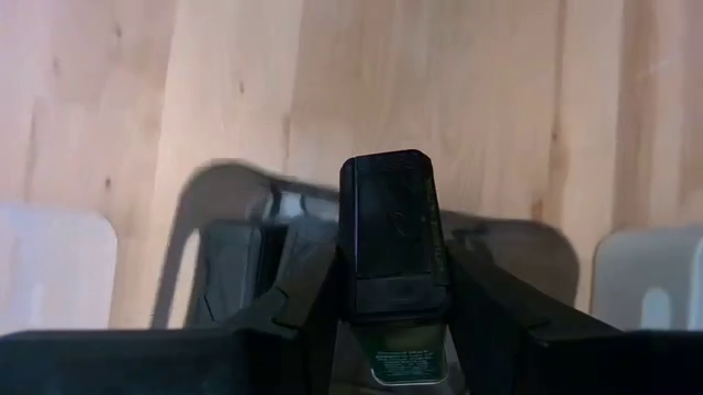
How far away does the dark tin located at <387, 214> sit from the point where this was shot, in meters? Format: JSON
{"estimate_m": 0.105}
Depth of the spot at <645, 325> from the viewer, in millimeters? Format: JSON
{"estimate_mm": 194}
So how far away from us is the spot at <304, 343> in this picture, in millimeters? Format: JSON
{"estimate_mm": 61}
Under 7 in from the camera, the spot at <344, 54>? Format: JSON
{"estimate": false}
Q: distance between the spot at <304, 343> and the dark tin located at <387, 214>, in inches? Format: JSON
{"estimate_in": 2.0}
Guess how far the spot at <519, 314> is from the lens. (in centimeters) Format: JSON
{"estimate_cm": 6.3}
